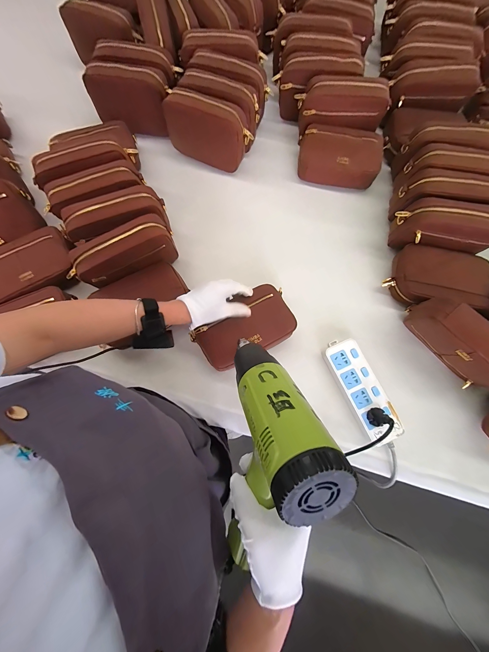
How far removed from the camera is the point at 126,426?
22.4cm

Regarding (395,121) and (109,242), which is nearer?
(109,242)

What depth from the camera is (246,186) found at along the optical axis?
617mm

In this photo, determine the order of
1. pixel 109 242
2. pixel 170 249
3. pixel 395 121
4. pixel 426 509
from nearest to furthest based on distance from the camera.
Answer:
pixel 109 242, pixel 170 249, pixel 395 121, pixel 426 509

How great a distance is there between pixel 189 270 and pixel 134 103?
0.425 m

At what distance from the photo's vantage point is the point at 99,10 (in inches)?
23.15

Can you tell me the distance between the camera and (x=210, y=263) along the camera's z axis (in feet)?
1.926

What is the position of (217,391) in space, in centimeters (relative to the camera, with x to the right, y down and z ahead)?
(-5.7, 13.8, 51.0)

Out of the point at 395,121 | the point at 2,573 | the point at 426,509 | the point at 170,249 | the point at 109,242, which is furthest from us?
the point at 426,509

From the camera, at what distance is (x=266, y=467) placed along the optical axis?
0.678ft

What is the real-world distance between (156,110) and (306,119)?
366 millimetres

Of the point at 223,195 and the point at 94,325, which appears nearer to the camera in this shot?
the point at 94,325

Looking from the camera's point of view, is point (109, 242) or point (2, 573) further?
point (109, 242)

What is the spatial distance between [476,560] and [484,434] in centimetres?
123.1

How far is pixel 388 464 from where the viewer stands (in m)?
0.478

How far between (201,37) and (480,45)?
0.656 meters

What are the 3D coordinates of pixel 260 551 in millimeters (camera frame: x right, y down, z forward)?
(15, 211, 229)

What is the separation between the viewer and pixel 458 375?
48.6cm

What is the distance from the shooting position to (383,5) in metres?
0.710

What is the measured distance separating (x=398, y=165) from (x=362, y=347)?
0.444 m

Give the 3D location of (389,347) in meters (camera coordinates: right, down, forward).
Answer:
(0.315, 0.047, 0.533)

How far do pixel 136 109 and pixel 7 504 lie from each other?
793mm

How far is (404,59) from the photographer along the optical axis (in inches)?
22.02
